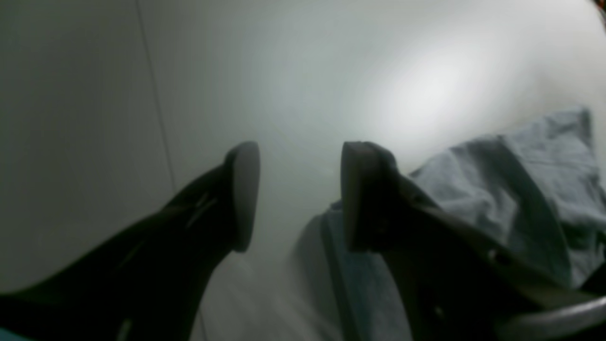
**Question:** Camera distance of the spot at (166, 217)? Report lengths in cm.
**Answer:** Approx. 7.0 centimeters.

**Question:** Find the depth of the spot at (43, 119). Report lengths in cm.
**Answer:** Approx. 21.3 centimeters.

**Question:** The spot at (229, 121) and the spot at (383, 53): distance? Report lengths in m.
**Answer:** Approx. 0.217 meters.

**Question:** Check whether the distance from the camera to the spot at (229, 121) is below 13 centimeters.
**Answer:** No.

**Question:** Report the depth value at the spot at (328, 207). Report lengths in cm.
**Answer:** Approx. 25.7 centimeters.

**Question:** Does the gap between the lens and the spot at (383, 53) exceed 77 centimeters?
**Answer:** No.

